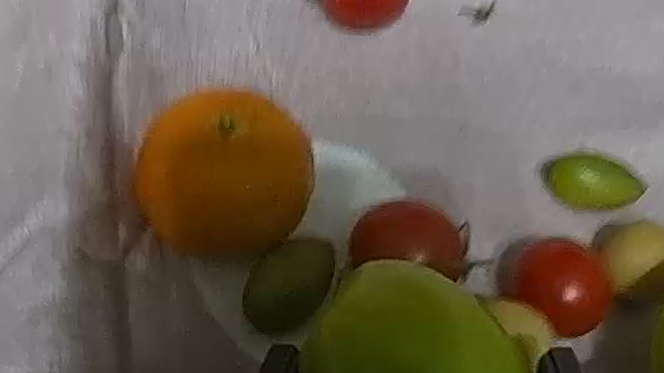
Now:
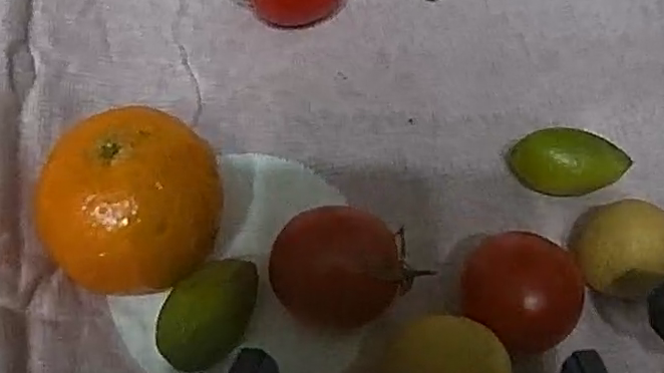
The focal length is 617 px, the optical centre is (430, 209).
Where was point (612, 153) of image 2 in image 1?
[630, 180]
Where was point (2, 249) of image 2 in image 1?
[105, 206]
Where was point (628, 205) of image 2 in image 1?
[643, 225]
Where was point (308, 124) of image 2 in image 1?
[373, 122]
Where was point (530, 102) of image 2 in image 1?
[561, 125]
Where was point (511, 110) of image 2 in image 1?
[545, 130]
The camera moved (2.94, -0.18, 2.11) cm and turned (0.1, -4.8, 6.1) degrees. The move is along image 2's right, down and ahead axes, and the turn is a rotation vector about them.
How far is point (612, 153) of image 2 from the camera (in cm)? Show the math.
In image 1: (630, 180)
Lens distortion: too large to triangulate
Depth by eye ≈ 16.6 cm
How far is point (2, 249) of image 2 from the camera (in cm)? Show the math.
In image 1: (105, 206)
Lens distortion: too large to triangulate
Depth by eye ≈ 10.9 cm
